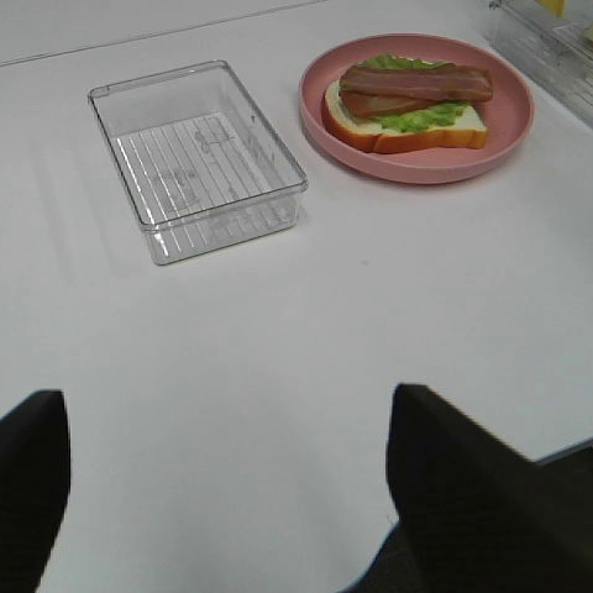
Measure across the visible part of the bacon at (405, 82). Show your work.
True size ≈ 13.7 cm
Endpoints: (341, 82), (491, 82)
Size in pixels = 491 − 341 = 150 px
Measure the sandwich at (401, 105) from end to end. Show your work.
True size ≈ 14.0 cm
Endpoints: (324, 96), (479, 116)
Size in pixels = √((479 − 324)² + (116 − 96)²) = 156 px
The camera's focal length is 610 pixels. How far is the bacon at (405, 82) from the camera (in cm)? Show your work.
Depth = focal length × true size ÷ size in pixels = 610 × 13.7 ÷ 150 = 55.7 cm
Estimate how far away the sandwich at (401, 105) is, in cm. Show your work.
Depth = focal length × true size ÷ size in pixels = 610 × 14.0 ÷ 156 = 54.7 cm
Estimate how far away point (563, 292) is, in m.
0.449
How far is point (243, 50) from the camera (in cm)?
67.9
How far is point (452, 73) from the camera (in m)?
0.569
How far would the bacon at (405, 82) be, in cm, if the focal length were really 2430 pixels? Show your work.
Depth = focal length × true size ÷ size in pixels = 2430 × 13.7 ÷ 150 = 221.9 cm
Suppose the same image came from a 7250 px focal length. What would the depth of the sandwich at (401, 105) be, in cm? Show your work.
Depth = focal length × true size ÷ size in pixels = 7250 × 14.0 ÷ 156 = 650.6 cm
